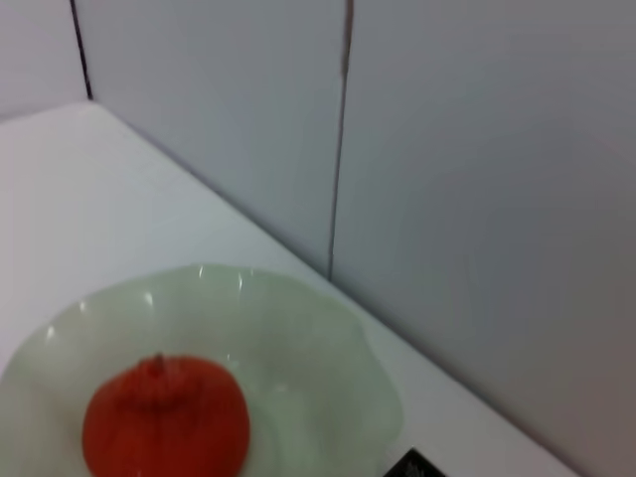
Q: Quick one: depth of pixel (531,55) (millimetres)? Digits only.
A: 291
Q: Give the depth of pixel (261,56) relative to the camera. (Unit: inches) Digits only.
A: 17.6
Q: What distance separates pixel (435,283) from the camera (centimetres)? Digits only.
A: 40.0
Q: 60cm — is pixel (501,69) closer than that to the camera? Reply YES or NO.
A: YES
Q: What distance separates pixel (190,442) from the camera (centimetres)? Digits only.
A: 31.0
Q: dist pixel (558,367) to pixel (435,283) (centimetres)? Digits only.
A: 9.1
